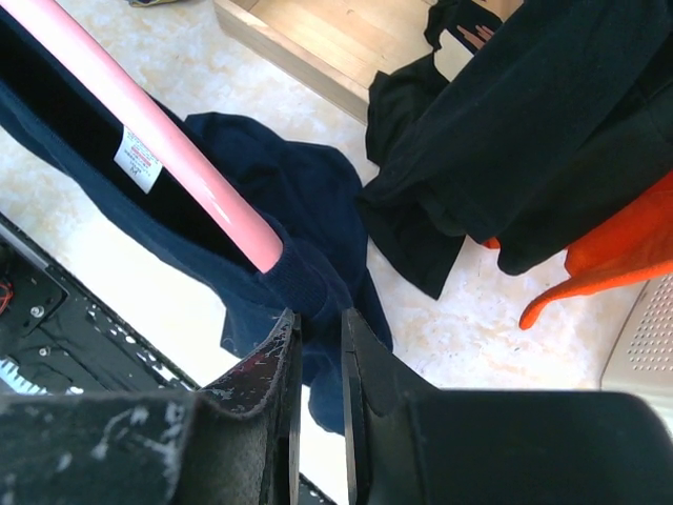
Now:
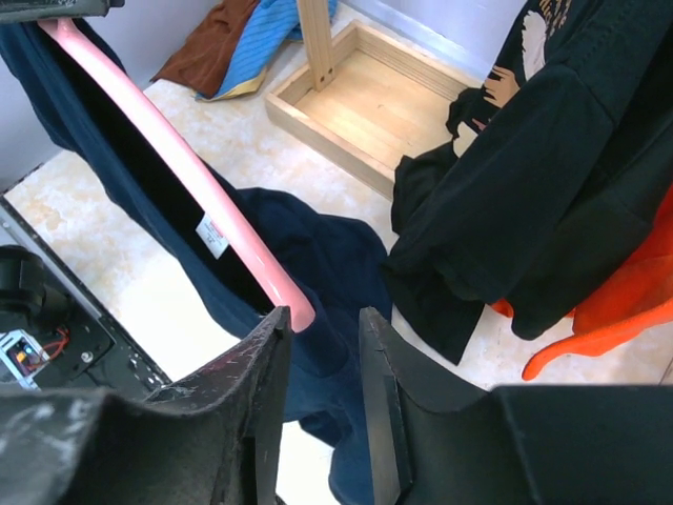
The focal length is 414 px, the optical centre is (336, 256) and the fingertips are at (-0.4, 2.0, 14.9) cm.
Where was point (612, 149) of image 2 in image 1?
[655, 59]
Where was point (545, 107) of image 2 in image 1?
[587, 0]
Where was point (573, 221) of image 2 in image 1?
[590, 150]
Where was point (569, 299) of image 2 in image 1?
[566, 235]
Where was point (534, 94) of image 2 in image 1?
out of view
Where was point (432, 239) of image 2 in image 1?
[421, 173]
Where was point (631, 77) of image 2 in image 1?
out of view
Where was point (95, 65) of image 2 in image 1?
out of view
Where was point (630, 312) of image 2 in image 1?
[634, 250]
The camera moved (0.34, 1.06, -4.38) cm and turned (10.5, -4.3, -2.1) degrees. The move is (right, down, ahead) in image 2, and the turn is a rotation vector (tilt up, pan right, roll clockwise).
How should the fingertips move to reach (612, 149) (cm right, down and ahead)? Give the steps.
In image 1: (655, 59)
Lens distortion: small
Corrected for the turn = (655, 59) rotated by (-10.5, 4.3, 2.1) degrees = (690, 148)
Shift in x = 690 − 612 = 78 px
Pixels from centre = 690 − 336 = 354 px
Depth = (focal length × move right − pixels from centre × move ahead) ÷ shift = (414 × 0.34 − 354 × (-4.38)) ÷ 78 = (140.76 − (-1550.52)) ÷ 78 = 1691.28 ÷ 78 = 21.7 cm
Right of the camera ≈ 14.7 cm
Down from the camera ≈ -5.7 cm
Offset = (right, down, depth) − fingertips = (14.7, -5.7, 21.7) − (-0.4, 2.0, 14.9) = (15.1, -7.7, 6.8) cm
Between the fingers? no
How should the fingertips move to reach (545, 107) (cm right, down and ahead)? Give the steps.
In image 1: (587, 0)
Lens distortion: small
Corrected for the turn = (587, 0) rotated by (-10.5, 4.3, 2.1) degrees = (614, 95)
Shift in x = 614 − 545 = 69 px
Pixels from centre = 614 − 336 = 278 px
Depth = (focal length × move right − pixels from centre × move ahead) ÷ shift = (414 × 0.34 − 278 × (-4.38)) ÷ 69 = (140.76 − (-1217.64)) ÷ 69 = 1358.4 ÷ 69 = 19.7 cm
Right of the camera ≈ 10.1 cm
Down from the camera ≈ -7.1 cm
Offset = (right, down, depth) − fingertips = (10.1, -7.1, 19.7) − (-0.4, 2.0, 14.9) = (10.5, -9.1, 4.8) cm
Between the fingers? no
